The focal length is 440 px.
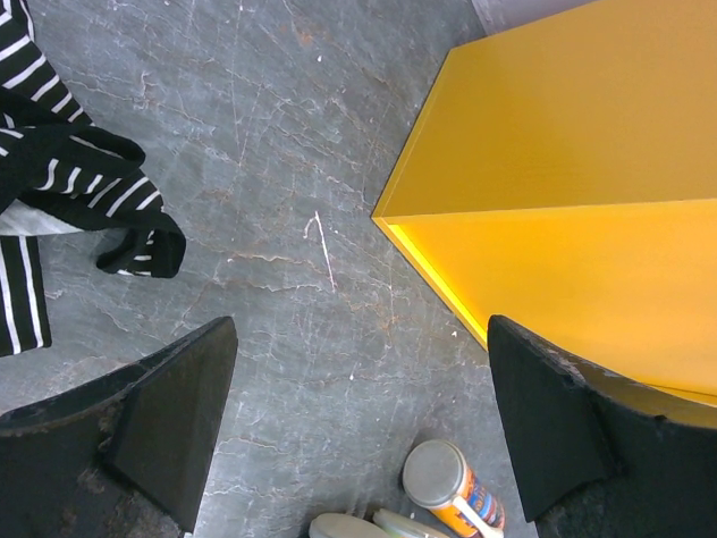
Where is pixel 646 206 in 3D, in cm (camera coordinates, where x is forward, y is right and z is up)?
(25.8, 17.1, 3.8)

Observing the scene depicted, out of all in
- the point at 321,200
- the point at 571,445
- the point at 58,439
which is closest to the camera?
the point at 58,439

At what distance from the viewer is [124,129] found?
0.814ft

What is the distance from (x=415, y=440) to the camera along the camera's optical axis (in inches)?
18.57

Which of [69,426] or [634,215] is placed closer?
[69,426]

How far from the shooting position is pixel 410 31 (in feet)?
1.444

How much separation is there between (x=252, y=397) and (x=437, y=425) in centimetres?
26.3

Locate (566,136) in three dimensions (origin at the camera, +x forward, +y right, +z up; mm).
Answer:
(322, 154, 98)

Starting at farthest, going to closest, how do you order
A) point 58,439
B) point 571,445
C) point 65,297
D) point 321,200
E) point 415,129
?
point 415,129 > point 321,200 > point 65,297 > point 571,445 > point 58,439

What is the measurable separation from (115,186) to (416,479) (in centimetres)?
37.2

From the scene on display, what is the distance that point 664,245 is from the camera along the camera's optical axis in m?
0.288

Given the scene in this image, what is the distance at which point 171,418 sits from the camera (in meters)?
0.101

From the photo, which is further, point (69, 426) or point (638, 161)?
point (638, 161)

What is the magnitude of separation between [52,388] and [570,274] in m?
0.365

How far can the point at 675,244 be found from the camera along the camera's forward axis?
284mm

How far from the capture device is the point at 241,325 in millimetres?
309

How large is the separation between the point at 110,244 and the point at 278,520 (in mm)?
237

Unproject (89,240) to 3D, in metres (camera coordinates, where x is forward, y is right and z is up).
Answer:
(0.237, -0.144, 0.015)

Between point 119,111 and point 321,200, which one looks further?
point 321,200

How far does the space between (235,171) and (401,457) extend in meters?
0.325

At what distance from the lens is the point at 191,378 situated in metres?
0.112

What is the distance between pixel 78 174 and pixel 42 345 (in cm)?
8.5

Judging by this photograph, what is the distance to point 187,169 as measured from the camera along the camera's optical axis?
0.907 feet
